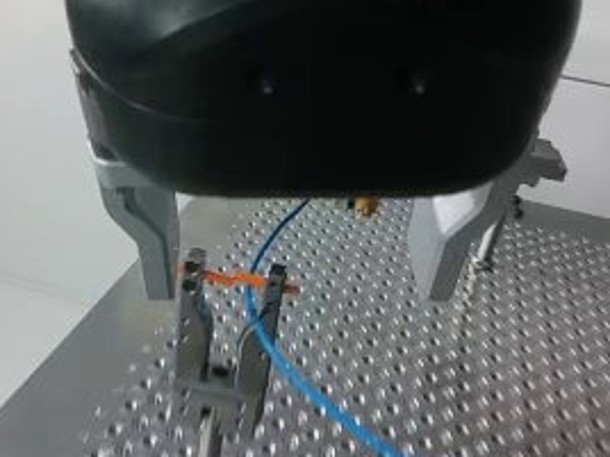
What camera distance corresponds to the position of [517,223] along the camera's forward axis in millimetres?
675

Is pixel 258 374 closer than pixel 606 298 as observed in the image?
Yes

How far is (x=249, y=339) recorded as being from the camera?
8.61 inches

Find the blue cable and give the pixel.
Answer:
[324,399]

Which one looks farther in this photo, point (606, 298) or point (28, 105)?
point (28, 105)

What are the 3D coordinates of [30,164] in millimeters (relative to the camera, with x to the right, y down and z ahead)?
(-577, -135, 1418)

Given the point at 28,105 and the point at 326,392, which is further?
the point at 28,105

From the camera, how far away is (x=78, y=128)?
1.35 metres

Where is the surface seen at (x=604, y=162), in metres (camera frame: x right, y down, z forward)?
(0.468, -0.103, 1.144)

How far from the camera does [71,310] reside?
1549 millimetres

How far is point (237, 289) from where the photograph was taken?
1.634 feet

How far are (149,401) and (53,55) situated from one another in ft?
3.52

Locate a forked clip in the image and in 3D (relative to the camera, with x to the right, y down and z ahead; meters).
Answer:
[194,339], at (-0.036, 0.036, 0.221)

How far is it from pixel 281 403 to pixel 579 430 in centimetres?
18.0

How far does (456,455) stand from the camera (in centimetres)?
39.5

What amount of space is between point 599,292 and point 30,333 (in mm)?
1218

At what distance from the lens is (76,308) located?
1.57 meters

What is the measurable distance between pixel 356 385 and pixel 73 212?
3.806ft

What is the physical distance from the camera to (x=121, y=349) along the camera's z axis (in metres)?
0.42
